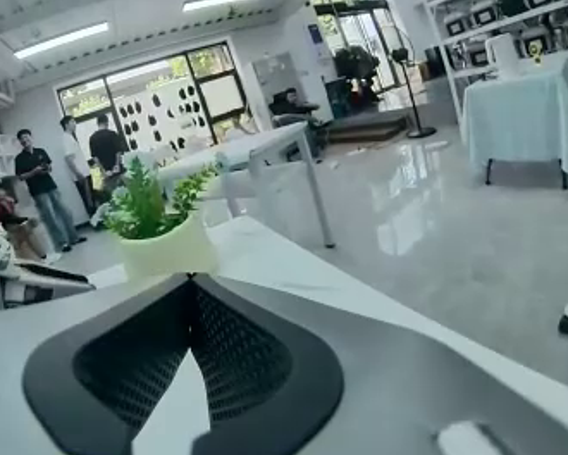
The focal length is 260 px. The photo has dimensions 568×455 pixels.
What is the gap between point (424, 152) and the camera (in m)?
2.831

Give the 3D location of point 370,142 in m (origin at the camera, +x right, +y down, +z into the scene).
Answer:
(1.321, -1.175, 3.824)

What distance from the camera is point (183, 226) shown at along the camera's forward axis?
0.310m

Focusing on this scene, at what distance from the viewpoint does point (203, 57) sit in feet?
12.282

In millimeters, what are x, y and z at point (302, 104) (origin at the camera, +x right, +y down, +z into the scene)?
(382, -1961, 4057)

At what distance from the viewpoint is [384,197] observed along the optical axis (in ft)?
7.326

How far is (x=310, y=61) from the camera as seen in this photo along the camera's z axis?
15.253 feet

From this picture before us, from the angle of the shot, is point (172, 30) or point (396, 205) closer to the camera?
point (396, 205)

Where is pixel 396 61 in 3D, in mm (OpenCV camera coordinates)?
(1613, -2003, 3030)

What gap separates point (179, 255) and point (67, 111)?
182.86 inches

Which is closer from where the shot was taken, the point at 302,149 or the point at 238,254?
the point at 238,254

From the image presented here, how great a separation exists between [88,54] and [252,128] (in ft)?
10.451

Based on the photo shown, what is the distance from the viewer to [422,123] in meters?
3.623

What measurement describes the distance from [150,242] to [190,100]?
4.407m

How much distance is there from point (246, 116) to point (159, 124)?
5.278 ft

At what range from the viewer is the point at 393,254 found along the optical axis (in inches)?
62.61

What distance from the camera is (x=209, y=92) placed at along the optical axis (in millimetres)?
3961

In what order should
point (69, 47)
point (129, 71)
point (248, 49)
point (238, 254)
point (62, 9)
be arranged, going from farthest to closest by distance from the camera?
point (248, 49), point (129, 71), point (69, 47), point (62, 9), point (238, 254)

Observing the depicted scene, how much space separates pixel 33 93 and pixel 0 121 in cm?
79.6

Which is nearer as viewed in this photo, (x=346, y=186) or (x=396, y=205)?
(x=396, y=205)

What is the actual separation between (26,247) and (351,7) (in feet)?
22.602

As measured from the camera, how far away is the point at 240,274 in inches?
14.01

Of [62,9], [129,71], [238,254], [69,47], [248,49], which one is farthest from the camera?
[248,49]
